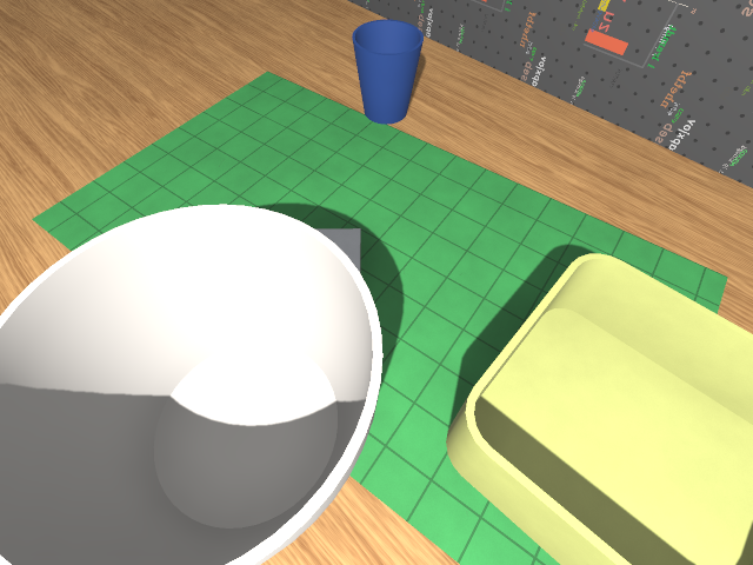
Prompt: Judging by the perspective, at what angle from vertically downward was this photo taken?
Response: 34 deg

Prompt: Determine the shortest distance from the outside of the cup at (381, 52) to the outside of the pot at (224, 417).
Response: 26 cm

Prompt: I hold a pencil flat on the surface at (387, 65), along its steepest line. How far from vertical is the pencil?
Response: 8 deg

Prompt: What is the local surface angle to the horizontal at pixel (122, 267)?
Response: 85 deg

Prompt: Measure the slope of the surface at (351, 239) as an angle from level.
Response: 0 deg

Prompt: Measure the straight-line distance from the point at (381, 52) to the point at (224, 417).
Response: 41 cm

